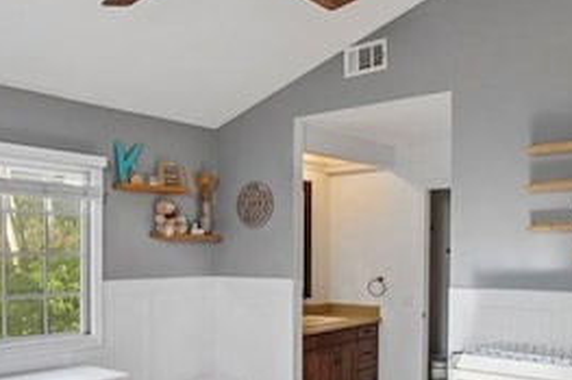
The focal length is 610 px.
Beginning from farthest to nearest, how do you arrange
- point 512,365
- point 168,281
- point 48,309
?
point 168,281 → point 48,309 → point 512,365

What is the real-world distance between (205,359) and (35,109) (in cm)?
226

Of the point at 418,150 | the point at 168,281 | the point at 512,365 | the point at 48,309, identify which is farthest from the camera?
the point at 418,150

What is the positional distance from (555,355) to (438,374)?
8.42ft

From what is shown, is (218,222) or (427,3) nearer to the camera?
(427,3)

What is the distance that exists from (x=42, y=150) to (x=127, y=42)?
2.70ft

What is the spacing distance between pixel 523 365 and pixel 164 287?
242cm

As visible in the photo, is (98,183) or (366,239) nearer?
(98,183)

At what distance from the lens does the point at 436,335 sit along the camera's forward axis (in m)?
6.12

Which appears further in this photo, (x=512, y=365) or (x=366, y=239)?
(x=366, y=239)

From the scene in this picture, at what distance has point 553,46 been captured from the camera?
3.63 meters

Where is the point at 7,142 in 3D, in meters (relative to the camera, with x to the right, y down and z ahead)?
(-1.64, -0.28, 3.49)

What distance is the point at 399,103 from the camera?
4.11 meters

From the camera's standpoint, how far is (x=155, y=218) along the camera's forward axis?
4.37m

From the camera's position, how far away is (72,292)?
3876 mm

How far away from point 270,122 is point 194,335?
171 cm

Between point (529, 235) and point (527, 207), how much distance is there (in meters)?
0.16

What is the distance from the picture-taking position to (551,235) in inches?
138

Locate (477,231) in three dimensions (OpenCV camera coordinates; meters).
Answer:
(1.08, 0.26, 3.73)

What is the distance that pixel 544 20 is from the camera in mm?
3667

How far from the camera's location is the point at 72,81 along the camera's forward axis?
3.71 metres

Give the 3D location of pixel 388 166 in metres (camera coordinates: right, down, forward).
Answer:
(0.88, -0.18, 5.76)

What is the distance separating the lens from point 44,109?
147 inches
